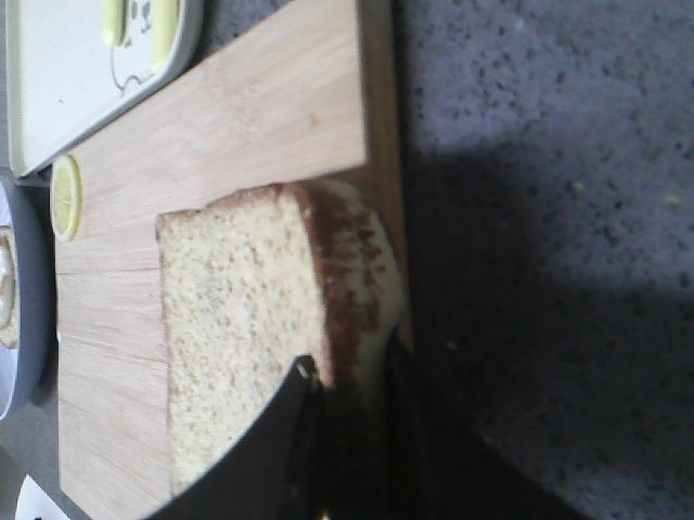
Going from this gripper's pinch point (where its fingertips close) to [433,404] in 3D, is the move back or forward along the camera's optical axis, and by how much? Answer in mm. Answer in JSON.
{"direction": "back", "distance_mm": 28}

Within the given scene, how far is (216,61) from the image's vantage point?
223 millimetres

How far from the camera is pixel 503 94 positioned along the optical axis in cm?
14.4

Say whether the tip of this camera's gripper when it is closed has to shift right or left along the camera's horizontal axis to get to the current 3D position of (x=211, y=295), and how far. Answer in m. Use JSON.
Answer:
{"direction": "left", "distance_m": 0.044}

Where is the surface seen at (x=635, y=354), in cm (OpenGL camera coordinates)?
(6.5, -2.4, -12.0)

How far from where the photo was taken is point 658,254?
117mm

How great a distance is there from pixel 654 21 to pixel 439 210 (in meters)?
0.07

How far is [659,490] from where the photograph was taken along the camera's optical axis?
0.382ft

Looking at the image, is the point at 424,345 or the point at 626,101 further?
the point at 424,345

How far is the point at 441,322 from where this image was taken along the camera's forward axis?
0.519ft

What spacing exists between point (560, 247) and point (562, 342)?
23 millimetres

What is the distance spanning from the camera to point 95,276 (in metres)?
0.33

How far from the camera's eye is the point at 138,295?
28.3cm

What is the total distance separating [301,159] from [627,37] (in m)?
0.10

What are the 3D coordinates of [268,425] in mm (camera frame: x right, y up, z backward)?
(-12, -28, -84)

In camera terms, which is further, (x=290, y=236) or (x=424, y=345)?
(x=424, y=345)

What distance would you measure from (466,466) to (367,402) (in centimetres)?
2.6

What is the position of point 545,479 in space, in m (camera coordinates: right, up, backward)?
(0.051, -0.058, -0.135)

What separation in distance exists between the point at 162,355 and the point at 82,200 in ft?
0.47

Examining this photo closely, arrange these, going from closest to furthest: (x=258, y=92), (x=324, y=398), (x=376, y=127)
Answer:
(x=324, y=398) < (x=376, y=127) < (x=258, y=92)

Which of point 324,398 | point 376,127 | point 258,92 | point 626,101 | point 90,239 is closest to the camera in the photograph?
point 324,398

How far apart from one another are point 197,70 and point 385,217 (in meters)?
0.13

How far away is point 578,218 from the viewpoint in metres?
0.13

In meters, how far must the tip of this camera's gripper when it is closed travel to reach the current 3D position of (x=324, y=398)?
0.02

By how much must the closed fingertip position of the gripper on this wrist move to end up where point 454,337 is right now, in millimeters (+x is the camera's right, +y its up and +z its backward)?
(29, 6, -38)

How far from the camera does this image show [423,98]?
0.535 ft

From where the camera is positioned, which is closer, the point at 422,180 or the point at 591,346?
the point at 591,346
